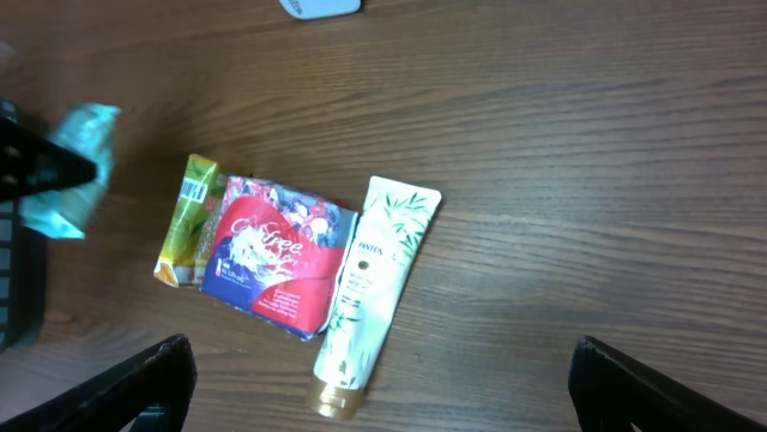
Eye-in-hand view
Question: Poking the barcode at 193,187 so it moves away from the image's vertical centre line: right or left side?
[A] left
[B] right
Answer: B

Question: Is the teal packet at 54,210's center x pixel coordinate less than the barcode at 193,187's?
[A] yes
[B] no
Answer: A

